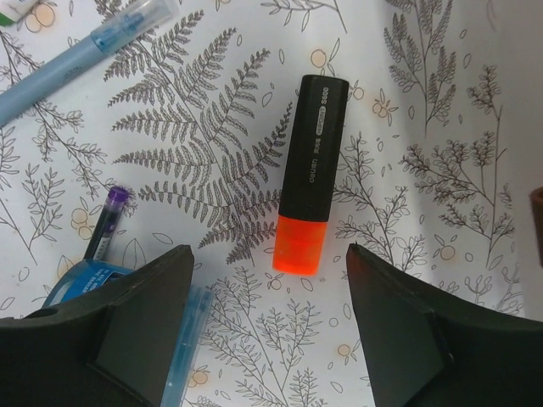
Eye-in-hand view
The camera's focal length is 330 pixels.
Query: If the end effector travels 30 millimeters straight along where it's pointed, does it stop short of the black marker at (312,144)? Yes or no?
Result: yes
Query: left or right to line up w/ the black marker at (312,144)?
Result: right
